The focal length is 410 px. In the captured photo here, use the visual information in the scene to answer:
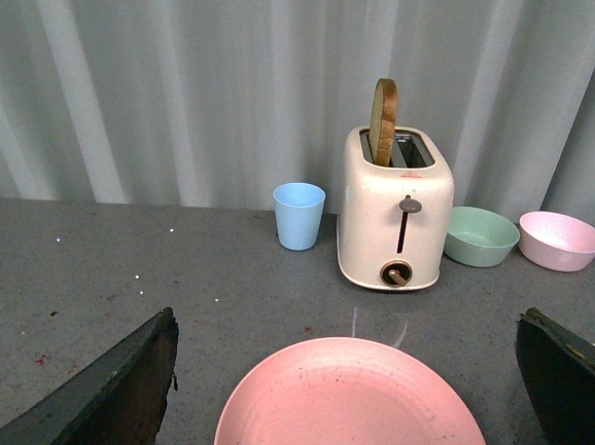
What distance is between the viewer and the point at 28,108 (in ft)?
2.23

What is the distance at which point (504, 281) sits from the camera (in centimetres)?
57.0

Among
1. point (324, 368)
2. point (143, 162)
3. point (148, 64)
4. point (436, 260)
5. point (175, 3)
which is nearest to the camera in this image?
point (324, 368)

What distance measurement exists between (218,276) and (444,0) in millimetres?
498

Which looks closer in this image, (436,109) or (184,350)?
(184,350)

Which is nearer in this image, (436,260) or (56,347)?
(56,347)

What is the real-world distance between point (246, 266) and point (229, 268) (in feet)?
0.08

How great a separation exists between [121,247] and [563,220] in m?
0.71

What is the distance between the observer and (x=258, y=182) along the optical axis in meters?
0.72

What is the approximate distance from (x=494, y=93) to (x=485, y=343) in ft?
1.25

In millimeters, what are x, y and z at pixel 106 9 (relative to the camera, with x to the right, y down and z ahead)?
(-273, -304, 601)

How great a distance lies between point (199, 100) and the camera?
25.50 inches

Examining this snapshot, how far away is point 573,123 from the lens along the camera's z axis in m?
0.65

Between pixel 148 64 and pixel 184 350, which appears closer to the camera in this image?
pixel 184 350

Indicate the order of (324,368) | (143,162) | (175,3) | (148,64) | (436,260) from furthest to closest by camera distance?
(143,162) → (148,64) → (175,3) → (436,260) → (324,368)

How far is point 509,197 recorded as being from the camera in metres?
0.69

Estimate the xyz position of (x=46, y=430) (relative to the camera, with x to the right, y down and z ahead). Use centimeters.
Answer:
(-3.8, 3.1, 6.1)

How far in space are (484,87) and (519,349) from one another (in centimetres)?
61.0

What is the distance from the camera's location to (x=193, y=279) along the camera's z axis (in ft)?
1.84

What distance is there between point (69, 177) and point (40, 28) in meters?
0.25

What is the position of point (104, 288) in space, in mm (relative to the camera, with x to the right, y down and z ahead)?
(-253, 87, 540)

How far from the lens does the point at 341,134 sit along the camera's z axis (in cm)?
67.4

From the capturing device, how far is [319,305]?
0.52 m
